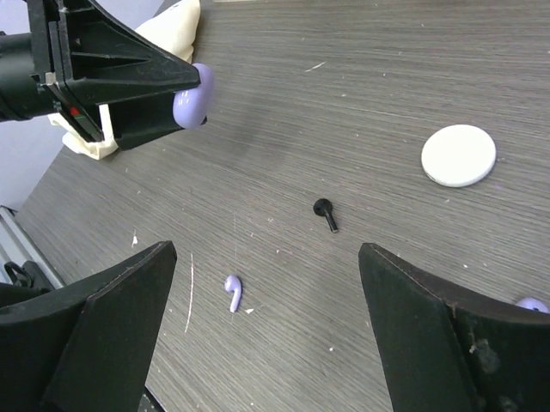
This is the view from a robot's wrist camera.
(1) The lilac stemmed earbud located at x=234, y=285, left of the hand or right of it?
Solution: Left, I think.
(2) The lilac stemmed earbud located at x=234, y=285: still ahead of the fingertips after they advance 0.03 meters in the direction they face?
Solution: yep
